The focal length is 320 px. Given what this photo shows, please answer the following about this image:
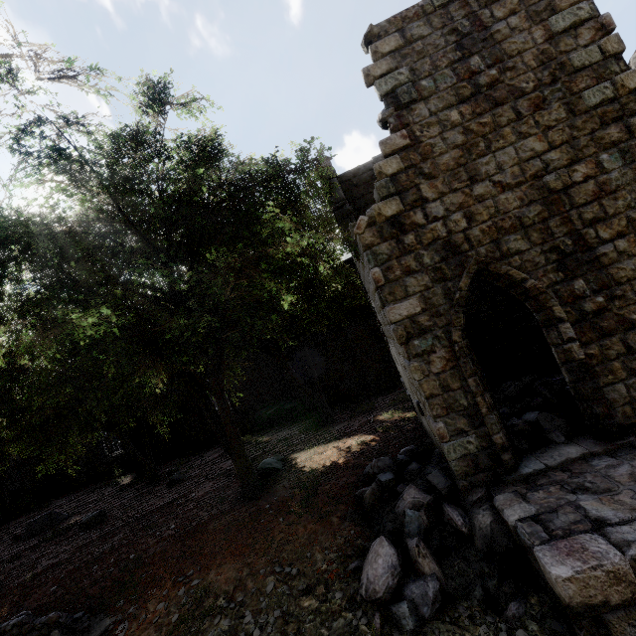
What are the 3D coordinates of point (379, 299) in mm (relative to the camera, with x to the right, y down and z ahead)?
(1344, -404, 6992)

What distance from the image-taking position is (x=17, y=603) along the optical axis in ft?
27.2

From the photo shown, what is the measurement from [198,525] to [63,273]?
25.0ft

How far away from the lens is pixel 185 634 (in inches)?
233

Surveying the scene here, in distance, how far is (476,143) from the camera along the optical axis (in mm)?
6484

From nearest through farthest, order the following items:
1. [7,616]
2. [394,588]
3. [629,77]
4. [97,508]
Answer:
[394,588] < [629,77] < [7,616] < [97,508]

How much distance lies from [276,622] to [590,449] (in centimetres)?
650

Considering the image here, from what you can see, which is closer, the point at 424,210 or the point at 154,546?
the point at 424,210

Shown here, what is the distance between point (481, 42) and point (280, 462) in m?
13.2

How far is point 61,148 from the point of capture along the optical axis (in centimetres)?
625

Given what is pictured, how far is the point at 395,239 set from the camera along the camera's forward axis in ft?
21.8

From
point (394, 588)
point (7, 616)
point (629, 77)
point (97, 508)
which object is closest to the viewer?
point (394, 588)

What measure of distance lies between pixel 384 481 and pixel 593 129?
850 centimetres

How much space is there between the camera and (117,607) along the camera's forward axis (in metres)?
6.96

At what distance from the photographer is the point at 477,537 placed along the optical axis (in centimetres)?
551

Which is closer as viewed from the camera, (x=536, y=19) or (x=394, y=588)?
(x=394, y=588)

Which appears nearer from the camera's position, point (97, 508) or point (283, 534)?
point (283, 534)

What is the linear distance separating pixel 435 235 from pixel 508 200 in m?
1.53

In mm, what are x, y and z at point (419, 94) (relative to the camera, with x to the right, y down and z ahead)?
(2146, -4700, 6699)

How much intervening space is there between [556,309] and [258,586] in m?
8.02

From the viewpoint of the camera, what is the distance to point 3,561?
11.4 meters

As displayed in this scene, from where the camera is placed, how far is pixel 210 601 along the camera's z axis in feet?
21.1

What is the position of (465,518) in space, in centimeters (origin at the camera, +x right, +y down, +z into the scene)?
(266, 360, 572)
